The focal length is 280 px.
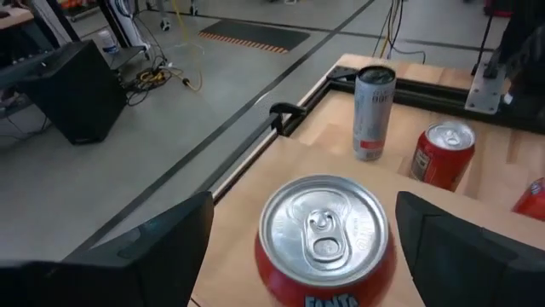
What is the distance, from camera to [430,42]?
2.536m

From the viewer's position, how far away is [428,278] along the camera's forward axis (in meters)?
0.081

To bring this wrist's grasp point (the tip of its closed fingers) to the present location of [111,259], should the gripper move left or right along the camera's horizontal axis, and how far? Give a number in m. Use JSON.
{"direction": "left", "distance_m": 0.044}

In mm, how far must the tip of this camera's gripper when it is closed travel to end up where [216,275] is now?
159

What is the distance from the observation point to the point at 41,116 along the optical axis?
7.495 feet

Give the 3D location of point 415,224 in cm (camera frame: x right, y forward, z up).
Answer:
(4.4, 8.6, -2.2)

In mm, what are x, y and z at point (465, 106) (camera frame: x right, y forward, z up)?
(362, 519, 95)

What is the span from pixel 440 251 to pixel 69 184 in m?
2.205

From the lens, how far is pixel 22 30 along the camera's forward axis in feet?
6.492

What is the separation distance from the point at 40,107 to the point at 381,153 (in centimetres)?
223.8

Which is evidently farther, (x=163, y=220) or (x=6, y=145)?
(x=6, y=145)

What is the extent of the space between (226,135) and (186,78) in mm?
996

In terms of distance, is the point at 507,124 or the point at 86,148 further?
the point at 86,148

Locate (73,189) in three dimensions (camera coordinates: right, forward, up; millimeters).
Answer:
(-1287, 1745, -215)

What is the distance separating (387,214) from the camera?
0.818 ft

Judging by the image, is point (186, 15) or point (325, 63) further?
point (186, 15)

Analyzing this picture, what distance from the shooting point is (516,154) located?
0.454 m

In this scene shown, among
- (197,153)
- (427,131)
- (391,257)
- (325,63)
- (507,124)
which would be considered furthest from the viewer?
(325,63)

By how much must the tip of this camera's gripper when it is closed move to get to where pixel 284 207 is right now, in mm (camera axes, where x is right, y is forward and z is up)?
(-6, 13, -4)

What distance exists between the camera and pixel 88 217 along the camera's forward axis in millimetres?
1572

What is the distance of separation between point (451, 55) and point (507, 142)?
2.328 m

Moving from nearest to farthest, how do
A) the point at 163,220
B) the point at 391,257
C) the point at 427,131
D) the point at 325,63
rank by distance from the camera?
the point at 163,220, the point at 391,257, the point at 427,131, the point at 325,63

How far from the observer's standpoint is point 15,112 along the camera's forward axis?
6.910 ft

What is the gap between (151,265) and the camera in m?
0.063

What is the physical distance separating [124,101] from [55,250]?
138.2 cm

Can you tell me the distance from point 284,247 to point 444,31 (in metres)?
3.257

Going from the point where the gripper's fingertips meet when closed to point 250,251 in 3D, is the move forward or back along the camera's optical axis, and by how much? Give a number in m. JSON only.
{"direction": "forward", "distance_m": 0.133}
